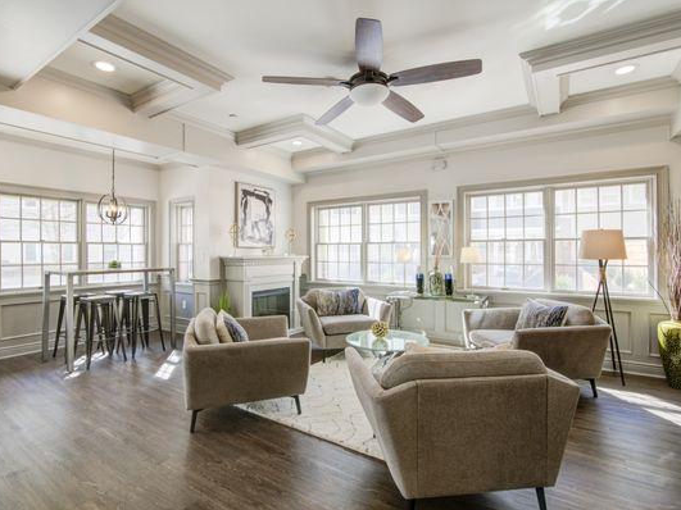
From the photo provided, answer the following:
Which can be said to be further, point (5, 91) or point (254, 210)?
point (254, 210)

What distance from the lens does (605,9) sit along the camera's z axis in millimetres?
2571

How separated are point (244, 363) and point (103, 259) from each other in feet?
14.3

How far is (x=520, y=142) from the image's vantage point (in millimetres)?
4861

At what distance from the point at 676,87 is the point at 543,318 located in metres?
2.63

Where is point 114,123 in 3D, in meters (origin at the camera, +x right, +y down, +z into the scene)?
(-2.34, -1.36, 3.86)

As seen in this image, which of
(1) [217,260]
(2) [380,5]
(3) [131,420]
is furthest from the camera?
(1) [217,260]

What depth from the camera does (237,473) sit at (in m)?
2.33

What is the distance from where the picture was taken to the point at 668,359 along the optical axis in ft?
12.1

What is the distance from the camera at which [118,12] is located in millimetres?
2567

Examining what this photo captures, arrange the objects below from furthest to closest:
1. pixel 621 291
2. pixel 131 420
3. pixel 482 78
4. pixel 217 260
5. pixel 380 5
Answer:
pixel 217 260
pixel 621 291
pixel 482 78
pixel 131 420
pixel 380 5

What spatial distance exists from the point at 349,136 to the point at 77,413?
4.46 metres

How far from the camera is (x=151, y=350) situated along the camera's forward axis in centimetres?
512

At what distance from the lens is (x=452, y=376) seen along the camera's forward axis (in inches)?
71.0

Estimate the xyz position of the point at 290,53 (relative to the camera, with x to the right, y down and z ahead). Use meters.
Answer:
(-0.42, -1.69, 3.14)

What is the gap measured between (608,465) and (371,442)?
59.5 inches

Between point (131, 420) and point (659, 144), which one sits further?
point (659, 144)

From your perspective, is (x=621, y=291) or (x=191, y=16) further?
(x=621, y=291)

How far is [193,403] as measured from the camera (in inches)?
110

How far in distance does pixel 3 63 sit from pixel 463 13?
3.43 meters

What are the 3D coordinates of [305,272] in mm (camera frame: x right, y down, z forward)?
(-636, 317, 6854)

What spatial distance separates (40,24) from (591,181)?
5.33m

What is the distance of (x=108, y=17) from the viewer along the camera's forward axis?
102 inches
